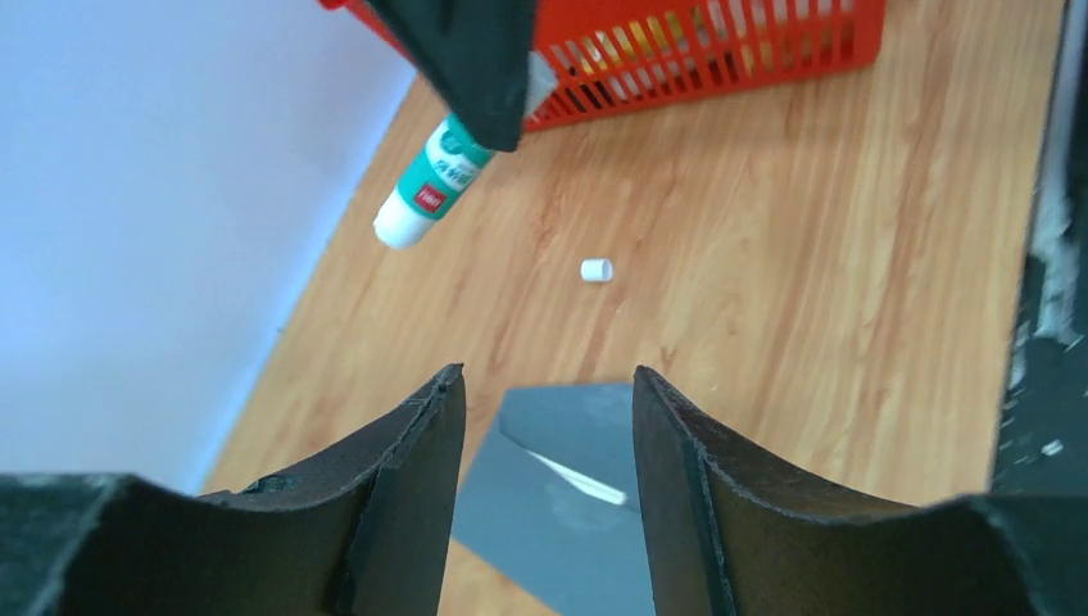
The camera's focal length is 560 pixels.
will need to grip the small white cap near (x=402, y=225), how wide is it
0.6 inches
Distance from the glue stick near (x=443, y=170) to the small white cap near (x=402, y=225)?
1.0 inches
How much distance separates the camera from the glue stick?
6.8 inches
